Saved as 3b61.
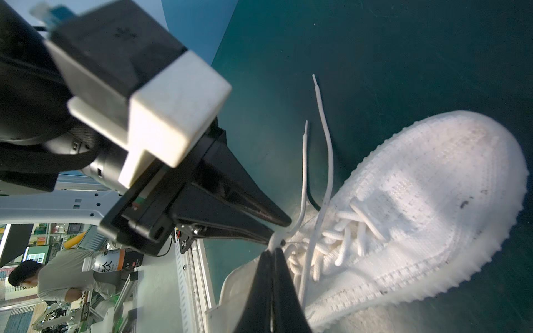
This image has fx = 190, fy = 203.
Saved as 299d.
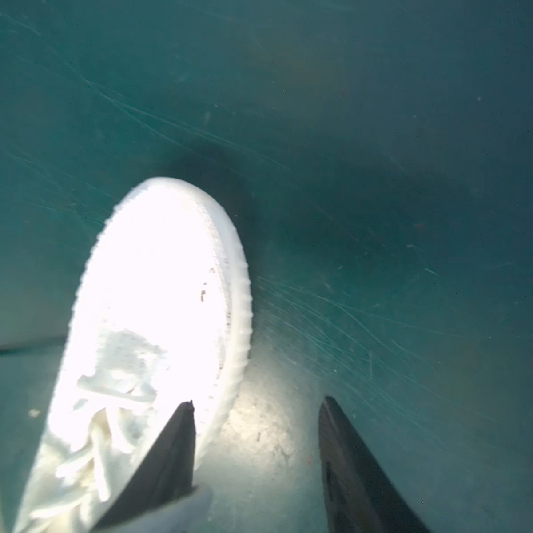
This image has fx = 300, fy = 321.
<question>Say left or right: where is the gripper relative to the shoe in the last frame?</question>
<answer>right</answer>
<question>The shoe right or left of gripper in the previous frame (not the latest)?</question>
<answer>right</answer>
